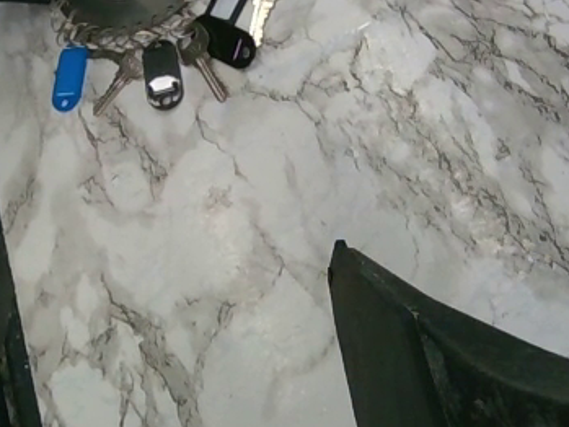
Input: Work out how far the keys located at 163,72 is from pixel 398,17. Reply in plain English.
Output: Roughly 136 millimetres in a straight line.
Input: Which has more distance from the camera: the keys located at 163,72 or pixel 335,344? Reply in plain English.
Output: My answer is the keys located at 163,72.
Input: What distance separates pixel 110,39 from the camera? Reply in plain English.
Output: I'd say 396 millimetres.
Input: How much distance separates the camera from pixel 5,13? Reply in plain English.
Output: Maybe 441 millimetres.
Input: What's the range from the camera to pixel 105,349? Reply in plain English.
Output: The depth is 342 millimetres.
Input: I'm trying to figure out if pixel 105,124 or pixel 458,56 is closer to the camera. Which? Reply in plain English.
Output: Closer: pixel 458,56
Input: What's the distance to pixel 398,17 from the camera position? Reply in plain English.
Output: About 338 millimetres from the camera.
